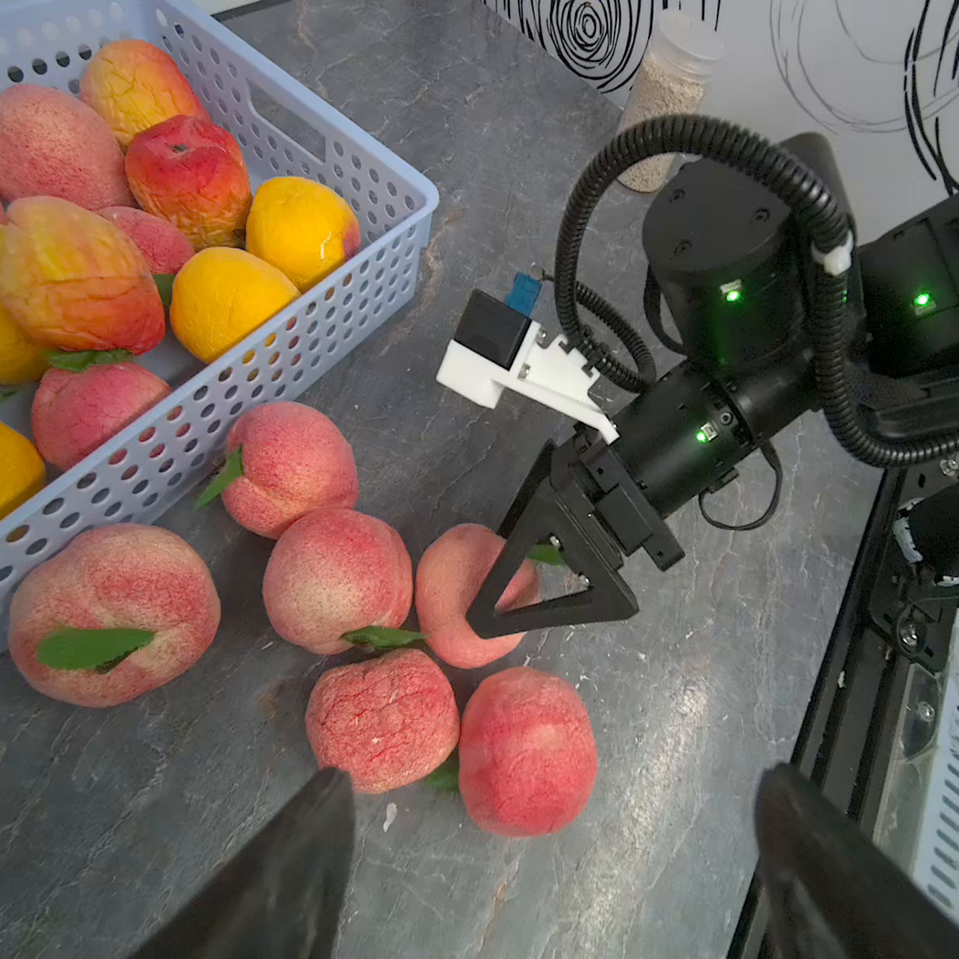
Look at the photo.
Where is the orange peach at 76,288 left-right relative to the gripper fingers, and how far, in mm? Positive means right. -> -218
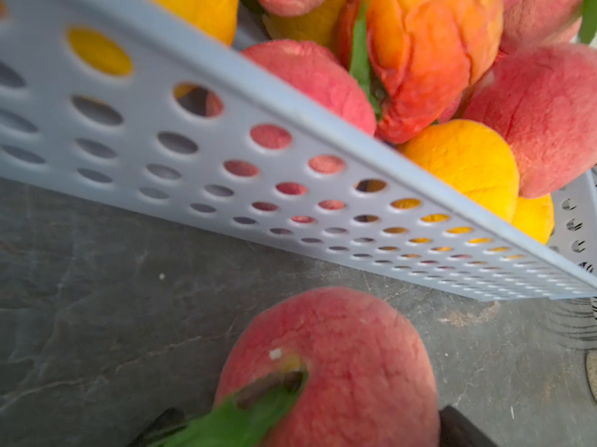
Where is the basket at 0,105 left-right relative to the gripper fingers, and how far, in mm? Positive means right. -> -57
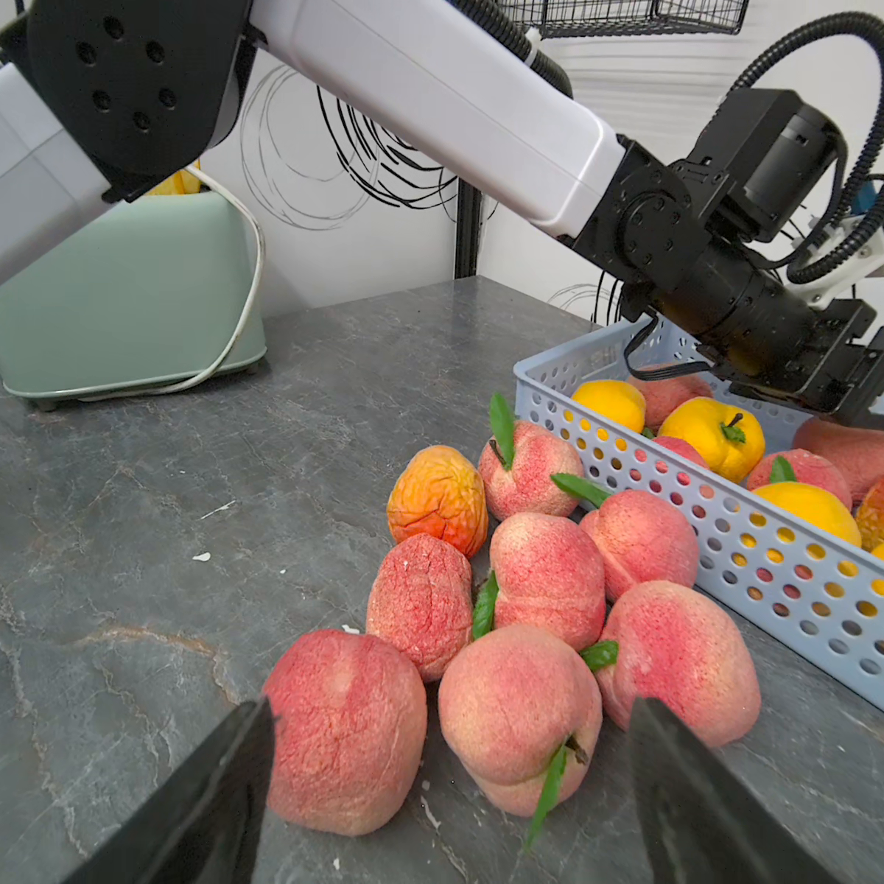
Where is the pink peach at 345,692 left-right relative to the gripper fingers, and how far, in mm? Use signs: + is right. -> -42
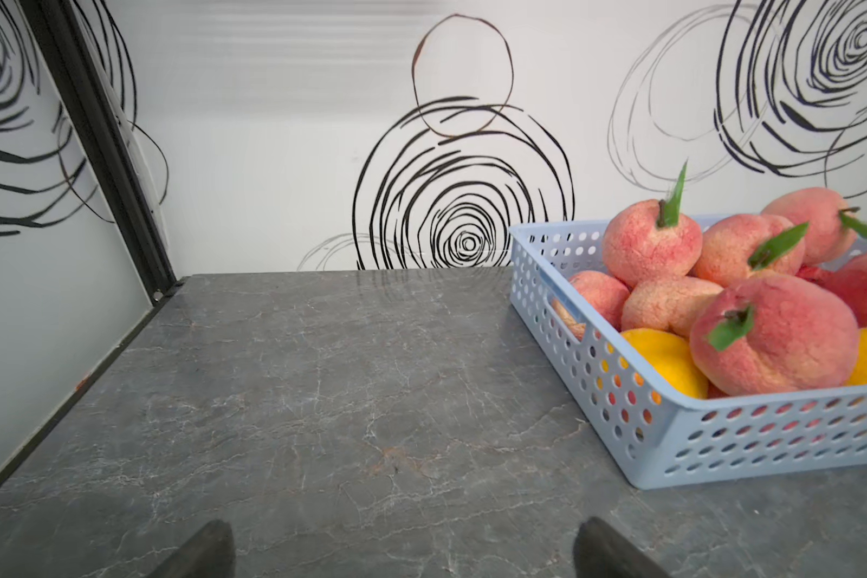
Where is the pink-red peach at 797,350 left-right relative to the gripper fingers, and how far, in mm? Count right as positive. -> 203
